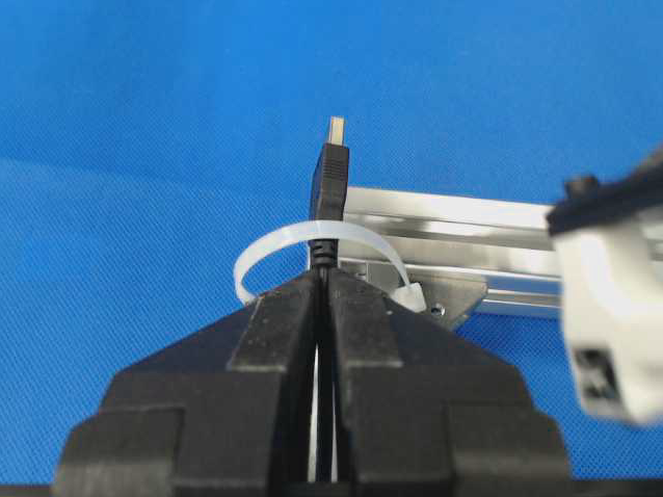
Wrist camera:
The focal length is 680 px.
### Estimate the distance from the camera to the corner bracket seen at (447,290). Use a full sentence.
The depth at the corner bracket seen at (447,290) is 21.1 cm.

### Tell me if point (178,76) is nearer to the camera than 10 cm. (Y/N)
N

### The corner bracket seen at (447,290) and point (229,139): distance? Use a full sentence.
Measured in 3D, the distance from the corner bracket seen at (447,290) to point (229,139) is 10.9 cm.

